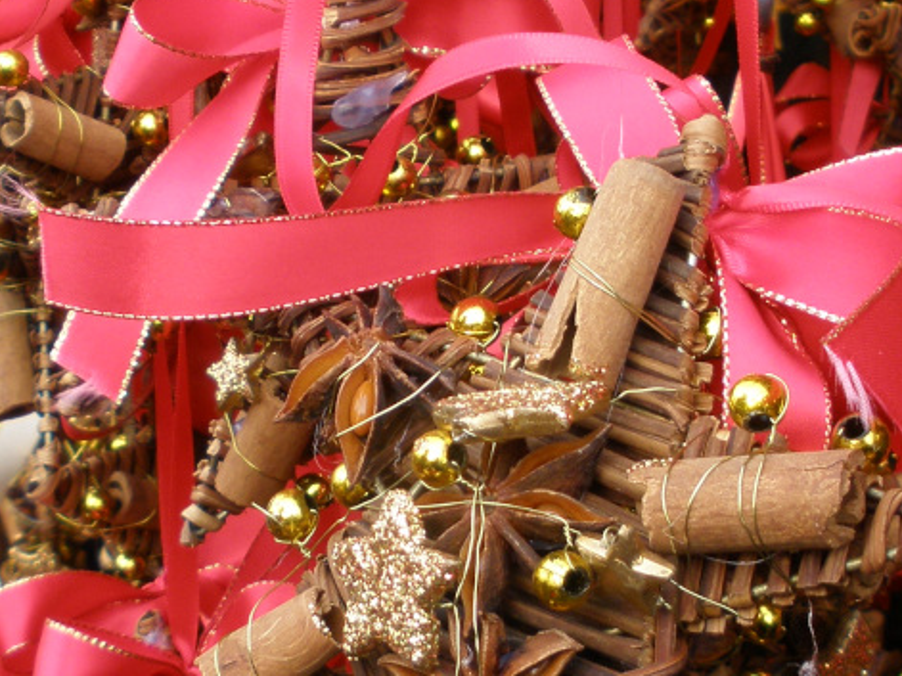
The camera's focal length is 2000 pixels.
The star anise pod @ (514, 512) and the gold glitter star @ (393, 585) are 23 mm apart.
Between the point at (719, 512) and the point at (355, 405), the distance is 64 mm.
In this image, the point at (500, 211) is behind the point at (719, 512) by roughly 60 mm.
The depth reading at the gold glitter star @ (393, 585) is 291 mm.
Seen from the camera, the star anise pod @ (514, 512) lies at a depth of 301 mm.
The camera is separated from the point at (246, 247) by 326 mm.
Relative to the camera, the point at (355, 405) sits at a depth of 316 mm.
